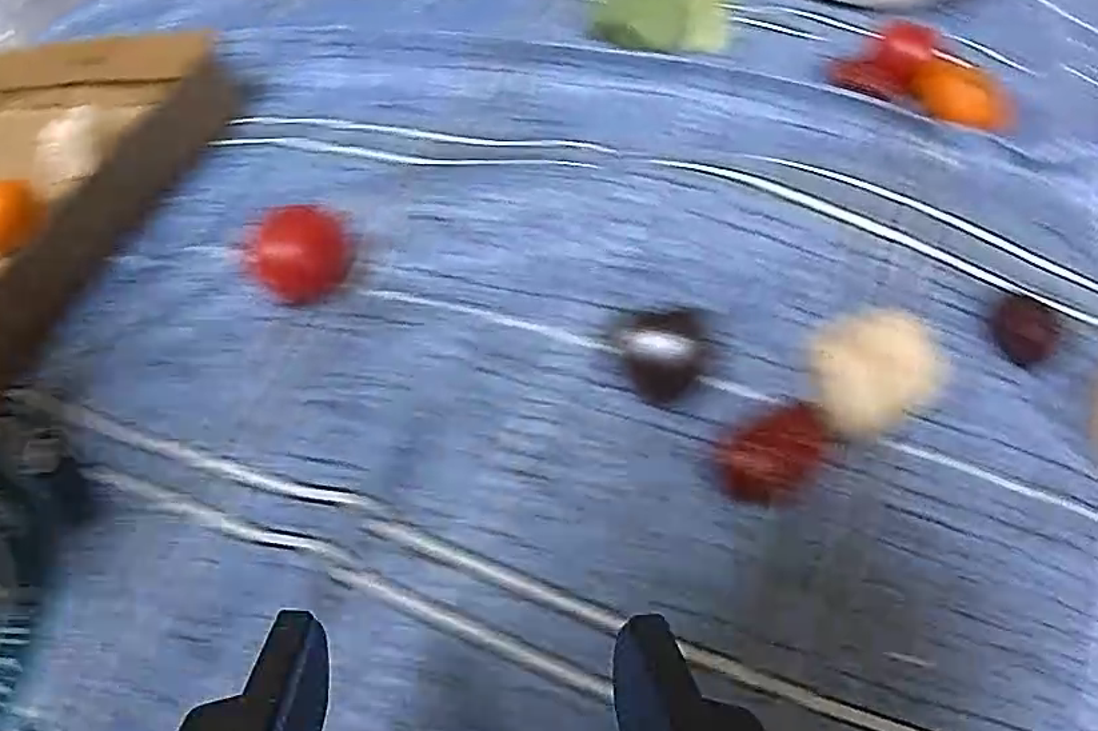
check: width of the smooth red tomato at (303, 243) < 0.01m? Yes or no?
no
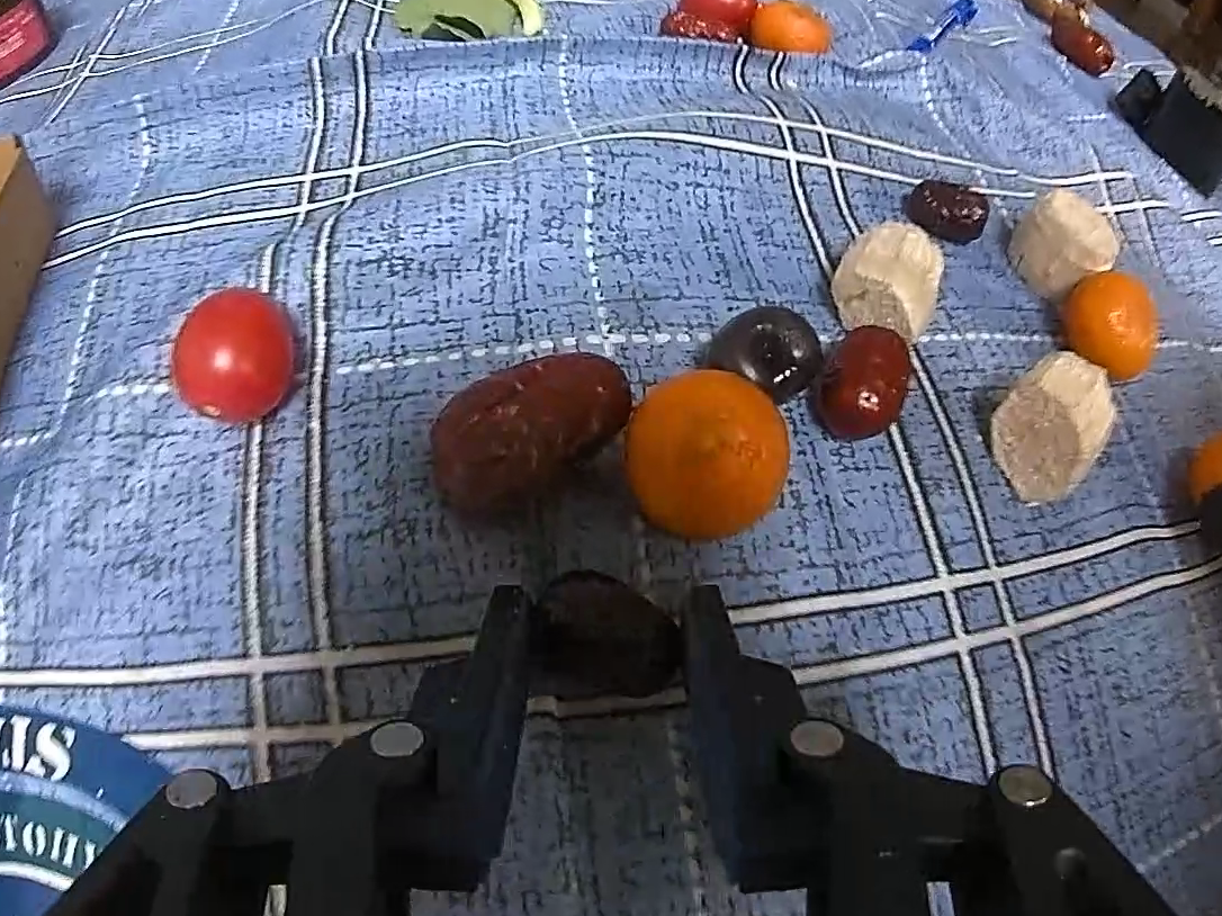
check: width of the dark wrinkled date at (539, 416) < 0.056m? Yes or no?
yes
